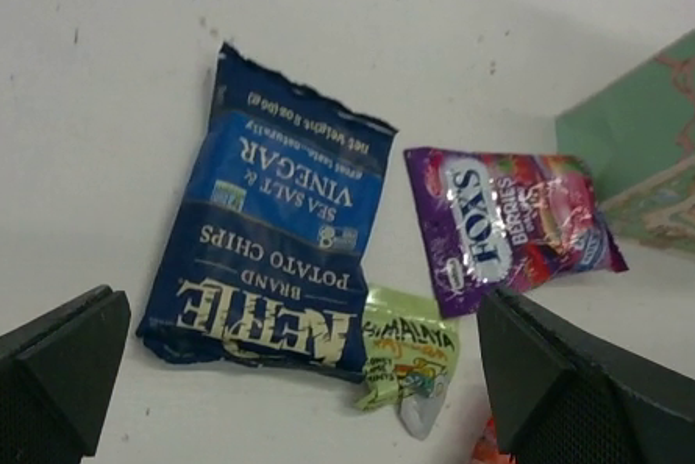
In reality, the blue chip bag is 13 cm wide.
